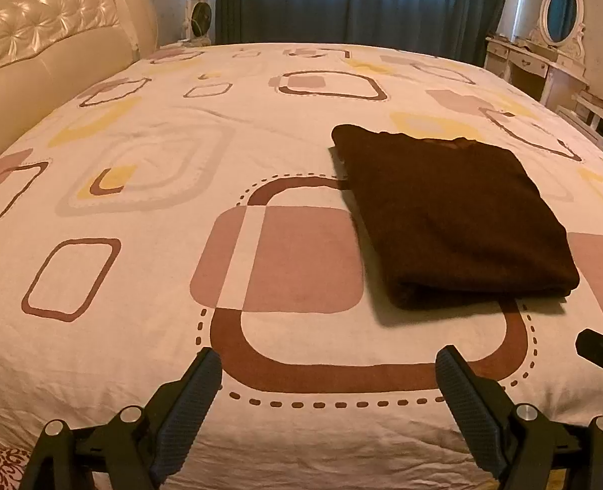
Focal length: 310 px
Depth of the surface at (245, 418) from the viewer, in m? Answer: 0.152 m
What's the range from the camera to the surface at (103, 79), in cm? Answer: 98.0 cm
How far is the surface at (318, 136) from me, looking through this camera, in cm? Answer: 41.8 cm
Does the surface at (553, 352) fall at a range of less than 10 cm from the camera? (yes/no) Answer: no
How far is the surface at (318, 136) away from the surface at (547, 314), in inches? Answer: 14.3 in
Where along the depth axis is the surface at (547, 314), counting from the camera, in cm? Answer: 19.7 cm
